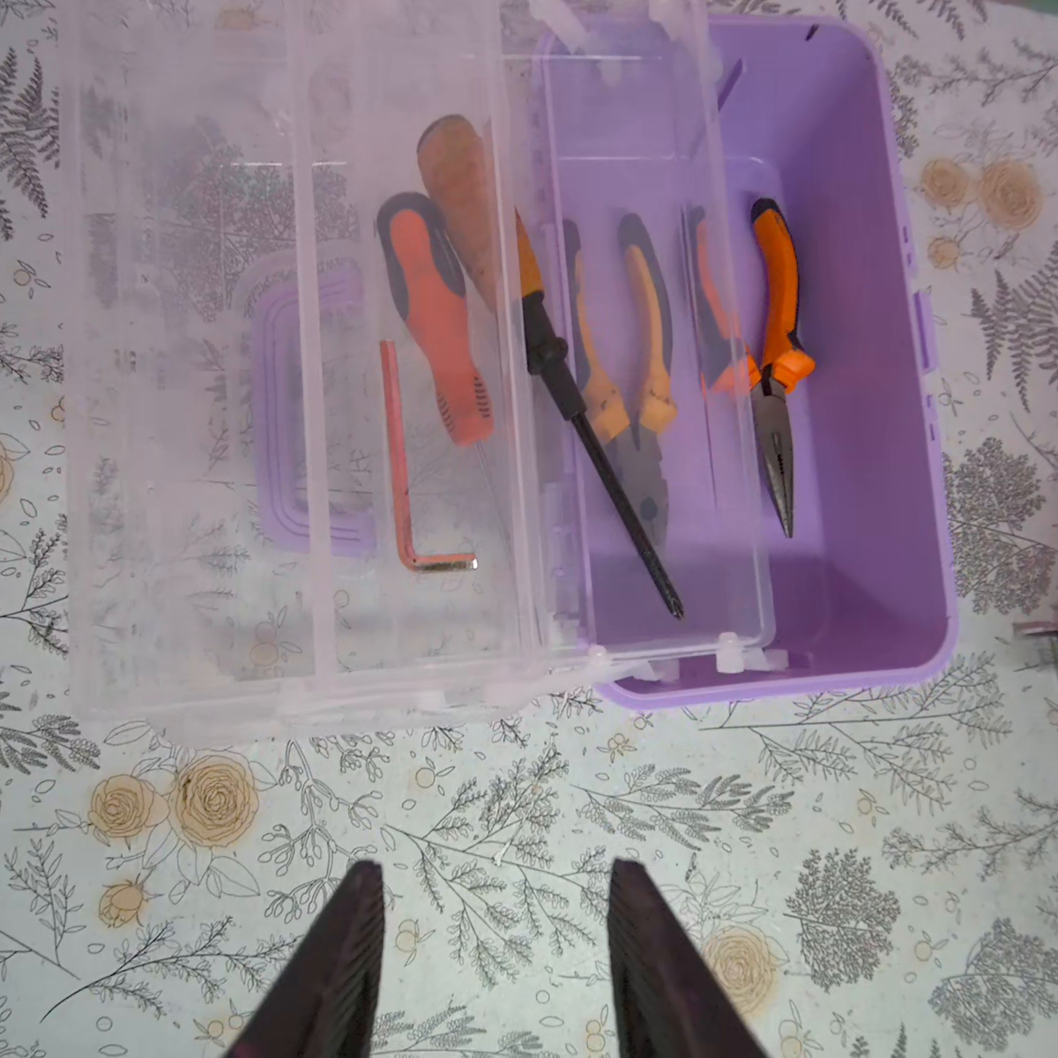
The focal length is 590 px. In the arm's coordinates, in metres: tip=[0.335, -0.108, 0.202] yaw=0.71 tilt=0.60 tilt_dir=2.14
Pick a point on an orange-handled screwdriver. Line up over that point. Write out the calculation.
Orange-handled screwdriver: at (427, 280)
Going straight down, the gripper lands at: (454, 721)
Gap right in the picture ≈ -0.014 m
Gap up in the picture ≈ 0.154 m
Picture right, in the arm's axes = (cos(yaw), sin(yaw)) = (cos(0.71), sin(0.71)) = (0.758, 0.652)
Picture up, in the arm's axes = (-sin(yaw), cos(yaw)) = (-0.652, 0.758)
Move = gap right · picture right + gap up · picture up = -0.014 · (0.758, 0.652) + 0.154 · (-0.652, 0.758) = (-0.111, 0.108) m
Goal = tip + move = (0.335, -0.108) + (-0.111, 0.108) = (0.224, 0.000) m
Length of the move = √((-0.111)² + 0.108²) = 0.155 m
Already lined up (within 0.02 m)? 0.155 ≥ 0.02, so no
